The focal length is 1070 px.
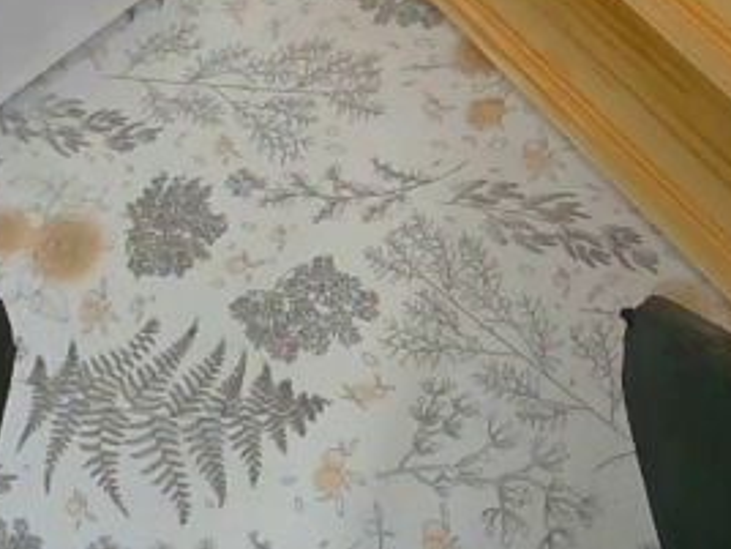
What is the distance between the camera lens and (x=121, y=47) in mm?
622

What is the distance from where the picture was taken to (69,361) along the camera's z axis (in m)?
0.549

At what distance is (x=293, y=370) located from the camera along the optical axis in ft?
1.745

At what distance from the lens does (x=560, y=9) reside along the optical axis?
57.3cm

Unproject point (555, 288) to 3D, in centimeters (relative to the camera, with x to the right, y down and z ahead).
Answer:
(9.3, 0.6, 53.1)

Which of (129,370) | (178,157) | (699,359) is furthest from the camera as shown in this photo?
(178,157)

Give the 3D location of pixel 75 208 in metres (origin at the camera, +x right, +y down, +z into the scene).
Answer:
(-0.161, -0.036, 0.584)

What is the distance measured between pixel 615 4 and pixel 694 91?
66 millimetres

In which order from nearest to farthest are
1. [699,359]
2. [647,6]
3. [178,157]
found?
[699,359]
[647,6]
[178,157]

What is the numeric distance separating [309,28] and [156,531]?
0.947 feet

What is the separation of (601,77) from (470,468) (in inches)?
8.32

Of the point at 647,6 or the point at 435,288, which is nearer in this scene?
the point at 647,6

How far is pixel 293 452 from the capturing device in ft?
1.693

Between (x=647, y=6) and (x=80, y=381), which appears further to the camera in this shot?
(x=80, y=381)

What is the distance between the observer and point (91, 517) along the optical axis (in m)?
0.517

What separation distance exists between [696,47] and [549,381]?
18.3cm

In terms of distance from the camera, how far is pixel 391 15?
60.6 cm

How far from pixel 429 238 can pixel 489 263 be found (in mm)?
33

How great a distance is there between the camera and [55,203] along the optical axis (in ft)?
1.923

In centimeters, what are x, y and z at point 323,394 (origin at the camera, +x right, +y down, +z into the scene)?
(-2.1, 5.8, 52.5)

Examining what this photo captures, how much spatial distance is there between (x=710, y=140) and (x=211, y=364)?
27.2 cm

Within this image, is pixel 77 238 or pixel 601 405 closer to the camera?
pixel 601 405

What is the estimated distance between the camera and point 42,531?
517mm
